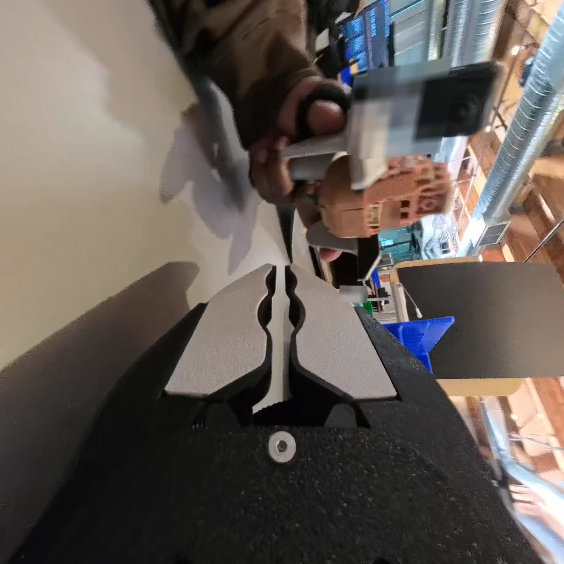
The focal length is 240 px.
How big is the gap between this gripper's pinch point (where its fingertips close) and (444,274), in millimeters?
650

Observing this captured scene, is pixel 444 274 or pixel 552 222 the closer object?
pixel 444 274

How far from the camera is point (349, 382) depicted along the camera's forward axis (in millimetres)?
68

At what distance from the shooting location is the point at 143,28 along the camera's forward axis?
0.157 meters

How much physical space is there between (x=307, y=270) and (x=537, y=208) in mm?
5440

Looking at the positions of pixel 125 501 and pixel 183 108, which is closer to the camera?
pixel 125 501

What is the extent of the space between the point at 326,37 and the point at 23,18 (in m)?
4.950

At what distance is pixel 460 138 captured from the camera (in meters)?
4.814

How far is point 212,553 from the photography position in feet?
0.122

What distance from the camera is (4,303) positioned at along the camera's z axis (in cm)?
8.1

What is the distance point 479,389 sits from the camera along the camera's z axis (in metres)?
0.532

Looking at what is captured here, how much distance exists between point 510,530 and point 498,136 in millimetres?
6440

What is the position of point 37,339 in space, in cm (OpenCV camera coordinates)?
(-9.0, 2.1, 8.7)

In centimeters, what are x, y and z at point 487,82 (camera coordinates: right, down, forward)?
(14.2, -13.7, 16.3)

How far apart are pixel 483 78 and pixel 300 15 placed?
0.468 feet

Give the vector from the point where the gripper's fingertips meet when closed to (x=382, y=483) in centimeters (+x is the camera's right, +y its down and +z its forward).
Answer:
(2.0, 4.7, -9.9)

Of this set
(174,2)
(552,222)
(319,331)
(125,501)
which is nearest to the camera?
(125,501)

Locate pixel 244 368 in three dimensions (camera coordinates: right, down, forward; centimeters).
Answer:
(-1.1, 2.6, 7.0)

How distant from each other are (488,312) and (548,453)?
6.612 meters

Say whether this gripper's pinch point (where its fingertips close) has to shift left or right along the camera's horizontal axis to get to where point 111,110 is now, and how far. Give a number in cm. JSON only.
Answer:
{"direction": "left", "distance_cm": 9.2}

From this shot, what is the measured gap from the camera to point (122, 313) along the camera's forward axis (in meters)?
0.117

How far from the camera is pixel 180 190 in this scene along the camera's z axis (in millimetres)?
166

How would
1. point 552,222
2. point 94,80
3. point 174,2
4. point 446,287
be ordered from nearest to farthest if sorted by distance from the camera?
1. point 94,80
2. point 174,2
3. point 446,287
4. point 552,222

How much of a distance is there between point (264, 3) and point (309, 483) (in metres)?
0.265

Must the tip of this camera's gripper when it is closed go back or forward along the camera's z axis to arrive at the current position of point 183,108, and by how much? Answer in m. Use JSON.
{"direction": "forward", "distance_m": 0.039}

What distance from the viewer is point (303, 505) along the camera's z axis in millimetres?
42

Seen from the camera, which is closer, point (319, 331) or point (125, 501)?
point (125, 501)
